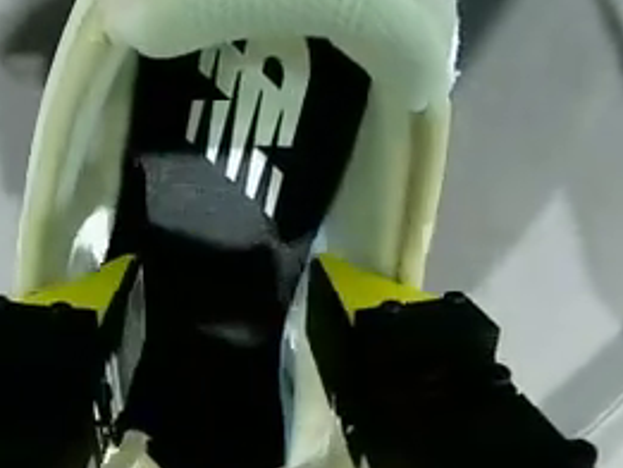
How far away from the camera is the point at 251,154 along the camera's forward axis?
0.419ft

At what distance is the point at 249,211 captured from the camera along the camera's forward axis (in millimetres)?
133

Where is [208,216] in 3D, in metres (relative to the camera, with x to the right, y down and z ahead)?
(-0.026, -0.004, 0.129)

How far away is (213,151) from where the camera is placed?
0.413 ft

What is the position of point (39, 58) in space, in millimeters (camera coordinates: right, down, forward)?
(-91, -55, 144)

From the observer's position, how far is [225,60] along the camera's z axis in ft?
0.378

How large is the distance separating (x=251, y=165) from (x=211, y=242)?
0.023m

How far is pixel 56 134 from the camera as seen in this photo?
8.4 cm

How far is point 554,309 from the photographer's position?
10.60 inches

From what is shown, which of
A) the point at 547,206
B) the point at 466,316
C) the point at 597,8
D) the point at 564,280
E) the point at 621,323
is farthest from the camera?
the point at 621,323

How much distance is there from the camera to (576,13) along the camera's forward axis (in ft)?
0.612

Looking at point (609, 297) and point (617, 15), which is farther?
point (609, 297)

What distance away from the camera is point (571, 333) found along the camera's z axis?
28.7 cm

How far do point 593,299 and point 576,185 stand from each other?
0.302 ft

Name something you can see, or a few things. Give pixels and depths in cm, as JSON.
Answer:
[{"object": "black insole", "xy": [230, 125], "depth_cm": 12.4}]

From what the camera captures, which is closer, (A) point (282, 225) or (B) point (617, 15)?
(A) point (282, 225)

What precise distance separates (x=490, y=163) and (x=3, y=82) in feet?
0.638

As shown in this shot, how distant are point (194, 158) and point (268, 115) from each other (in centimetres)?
2.2
